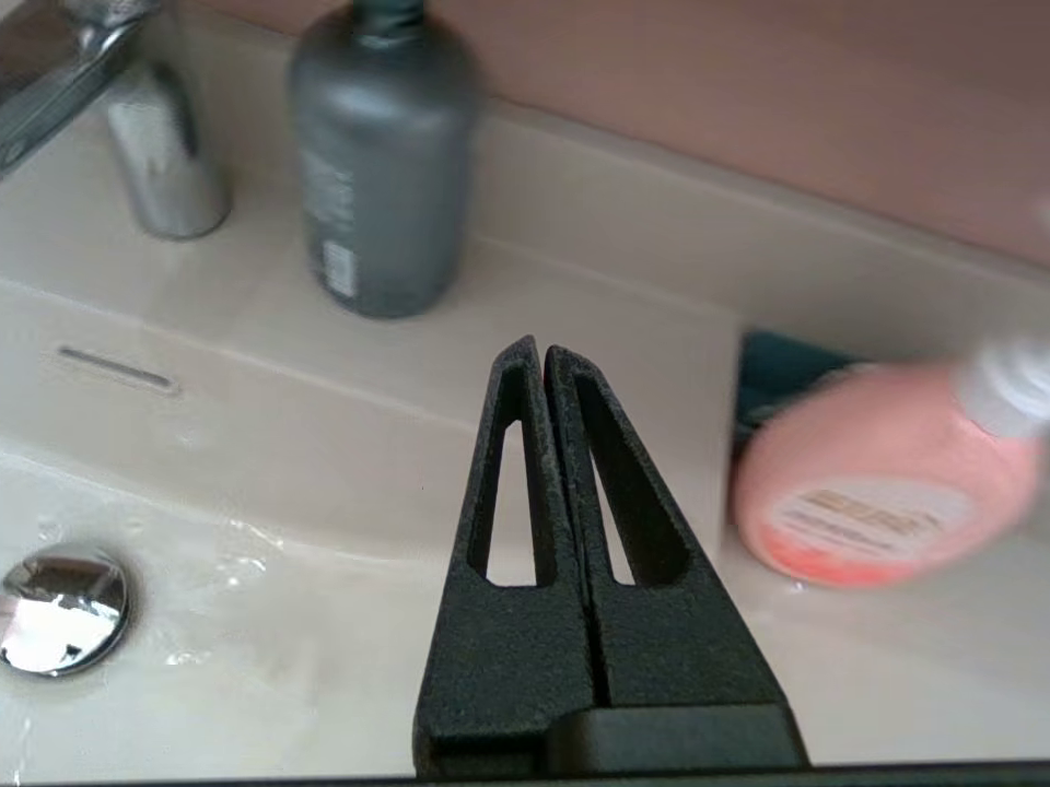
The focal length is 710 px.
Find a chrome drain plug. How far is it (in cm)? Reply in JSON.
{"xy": [57, 610], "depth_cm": 36.3}
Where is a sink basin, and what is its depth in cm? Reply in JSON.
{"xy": [254, 460], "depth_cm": 36.8}
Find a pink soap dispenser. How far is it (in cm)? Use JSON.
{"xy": [888, 471], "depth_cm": 27.4}
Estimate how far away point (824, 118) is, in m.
0.294
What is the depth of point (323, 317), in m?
0.341
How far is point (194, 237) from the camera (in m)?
0.359
